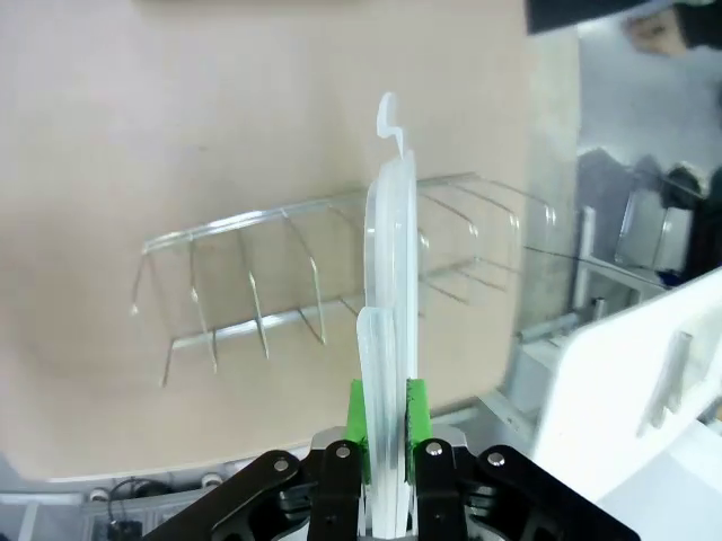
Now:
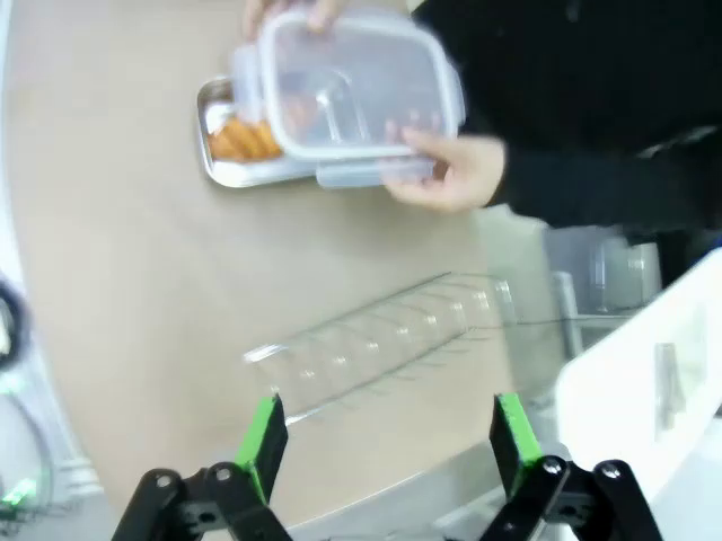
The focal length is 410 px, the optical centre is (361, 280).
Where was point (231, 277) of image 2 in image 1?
[135, 125]
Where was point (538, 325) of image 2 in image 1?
[548, 255]
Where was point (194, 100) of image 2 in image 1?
out of view
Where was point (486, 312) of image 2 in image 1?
[506, 244]
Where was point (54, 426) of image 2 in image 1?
out of view
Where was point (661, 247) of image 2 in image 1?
[696, 218]
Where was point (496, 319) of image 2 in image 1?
[517, 256]
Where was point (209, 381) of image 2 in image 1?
[89, 272]
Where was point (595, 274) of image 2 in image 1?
[622, 222]
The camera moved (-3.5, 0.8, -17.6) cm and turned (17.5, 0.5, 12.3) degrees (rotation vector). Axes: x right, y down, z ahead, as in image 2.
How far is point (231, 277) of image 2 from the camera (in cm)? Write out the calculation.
In image 1: (135, 125)
Lens distortion: too large to triangulate
Depth ≈ 45.0 cm
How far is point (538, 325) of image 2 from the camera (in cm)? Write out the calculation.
In image 1: (548, 255)
Lens distortion: too large to triangulate
Depth ≈ 183.0 cm
